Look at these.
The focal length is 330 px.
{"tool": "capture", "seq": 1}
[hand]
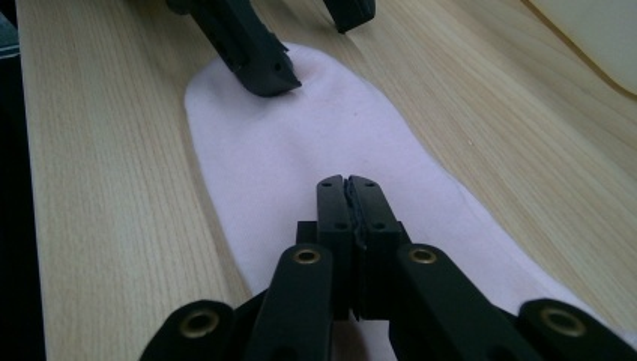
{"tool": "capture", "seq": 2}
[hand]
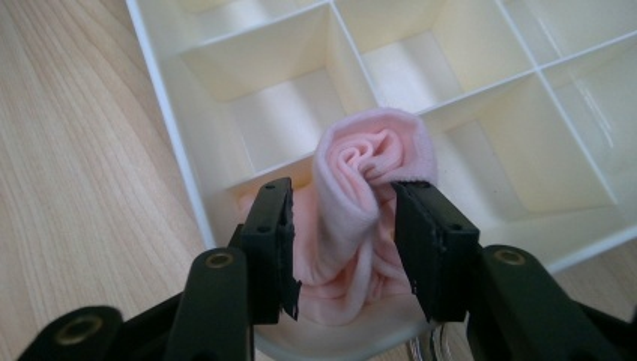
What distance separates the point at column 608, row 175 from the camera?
Relative to the camera, the point at column 608, row 175 sits at a depth of 16.6 centimeters.
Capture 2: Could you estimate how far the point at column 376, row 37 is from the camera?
The point at column 376, row 37 lies at roughly 16.9 centimeters from the camera.
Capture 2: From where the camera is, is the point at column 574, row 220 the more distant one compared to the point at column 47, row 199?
No
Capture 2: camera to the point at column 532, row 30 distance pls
The camera sees the point at column 532, row 30 at a depth of 18.1 centimeters.
